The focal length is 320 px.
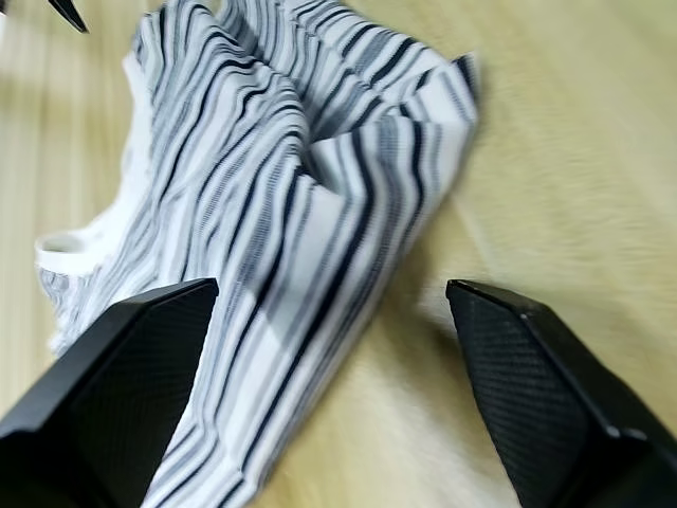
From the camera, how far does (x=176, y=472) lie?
0.15 meters

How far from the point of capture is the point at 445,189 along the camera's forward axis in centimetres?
10.2

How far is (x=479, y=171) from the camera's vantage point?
0.323 feet

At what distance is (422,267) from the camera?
0.10 metres

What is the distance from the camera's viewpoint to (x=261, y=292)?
115mm

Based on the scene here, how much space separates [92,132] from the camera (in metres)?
0.30

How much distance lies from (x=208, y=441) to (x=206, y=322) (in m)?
0.08

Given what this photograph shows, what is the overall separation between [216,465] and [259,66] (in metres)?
0.18

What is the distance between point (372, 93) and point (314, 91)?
0.03m

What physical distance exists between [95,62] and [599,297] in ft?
1.54

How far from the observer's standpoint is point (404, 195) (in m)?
0.10

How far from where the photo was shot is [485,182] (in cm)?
9.7

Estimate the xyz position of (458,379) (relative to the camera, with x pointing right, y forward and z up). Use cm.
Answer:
(3.3, 9.1, -3.0)

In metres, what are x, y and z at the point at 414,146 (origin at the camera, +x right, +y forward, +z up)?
(0.023, 0.101, 0.040)

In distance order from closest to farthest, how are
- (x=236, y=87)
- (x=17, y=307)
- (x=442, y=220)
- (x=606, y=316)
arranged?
(x=606, y=316)
(x=442, y=220)
(x=236, y=87)
(x=17, y=307)

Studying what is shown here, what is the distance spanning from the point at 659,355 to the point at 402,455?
70 millimetres

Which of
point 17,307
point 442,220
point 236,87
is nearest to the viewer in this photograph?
point 442,220

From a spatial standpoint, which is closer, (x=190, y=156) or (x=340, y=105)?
(x=340, y=105)

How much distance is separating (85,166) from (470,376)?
1.209ft

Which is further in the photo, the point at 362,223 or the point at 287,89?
the point at 287,89

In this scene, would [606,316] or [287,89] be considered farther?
[287,89]

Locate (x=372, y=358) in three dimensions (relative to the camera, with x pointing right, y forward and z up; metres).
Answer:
(0.011, 0.107, -0.029)

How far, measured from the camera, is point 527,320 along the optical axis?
0.211 ft
